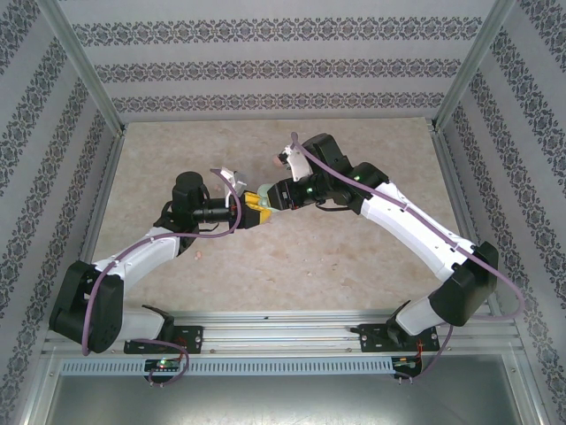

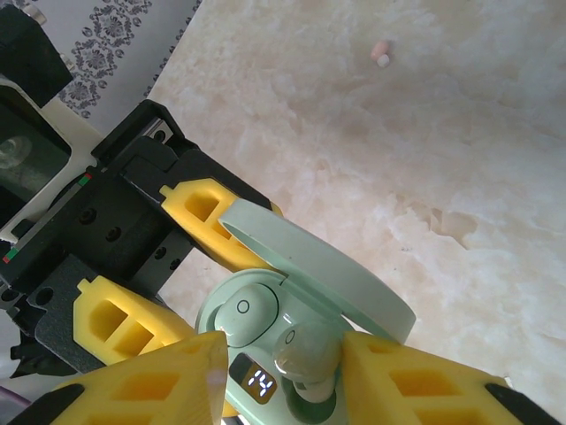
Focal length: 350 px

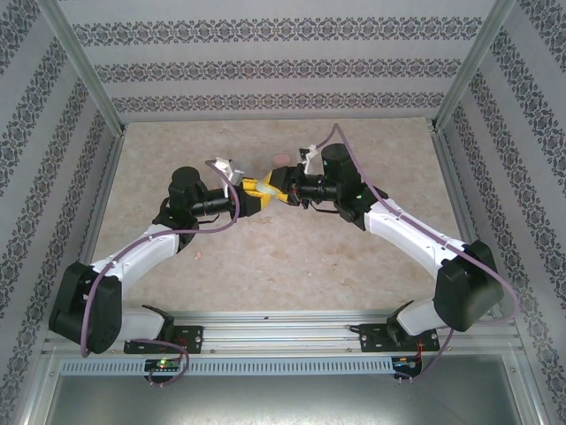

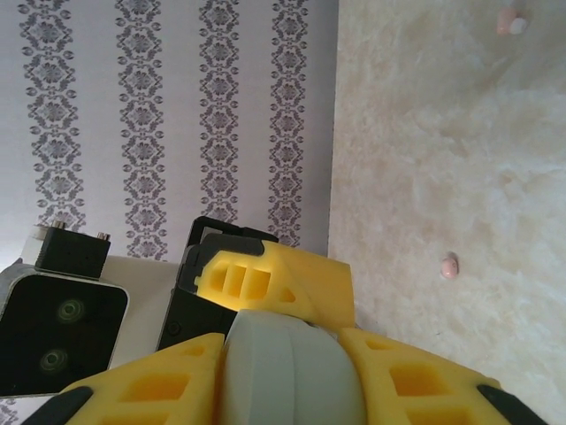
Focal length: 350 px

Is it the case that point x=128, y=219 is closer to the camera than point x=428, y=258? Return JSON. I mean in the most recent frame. {"value": false}
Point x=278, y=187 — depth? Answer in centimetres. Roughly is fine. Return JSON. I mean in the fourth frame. {"value_cm": 71}
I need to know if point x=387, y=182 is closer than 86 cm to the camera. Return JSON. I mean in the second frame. {"value": true}
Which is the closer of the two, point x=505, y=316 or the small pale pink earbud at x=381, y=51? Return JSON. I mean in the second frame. {"value": "point x=505, y=316"}
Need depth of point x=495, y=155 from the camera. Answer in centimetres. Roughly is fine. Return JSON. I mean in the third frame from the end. {"value_cm": 30}
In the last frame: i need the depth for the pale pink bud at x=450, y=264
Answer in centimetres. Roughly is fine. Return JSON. {"value_cm": 37}
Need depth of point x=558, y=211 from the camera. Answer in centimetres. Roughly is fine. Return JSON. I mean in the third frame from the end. {"value_cm": 27}
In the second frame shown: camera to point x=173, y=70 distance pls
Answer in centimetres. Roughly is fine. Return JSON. {"value_cm": 57}
